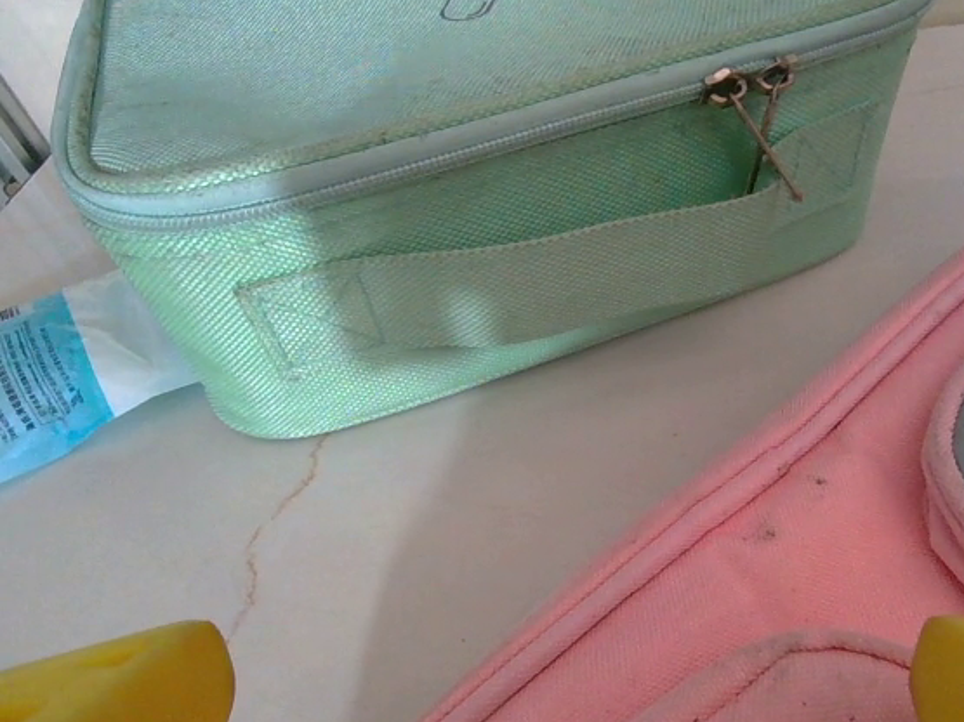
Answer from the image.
Input: Would the fingertips overshoot the pink fabric near (801, 537) if the gripper advanced 2 cm? Write 1 for yes and 0 for no.
Output: 0
Input: The pink fabric near (801, 537) is the goal: which vertical direction on screen gets the bag near (379, 202) there?
Output: down
Input: Horizontally in the photo, is the path from the bag near (379, 202) to the pink fabric near (801, 537) to the right or to the left?
Output: right
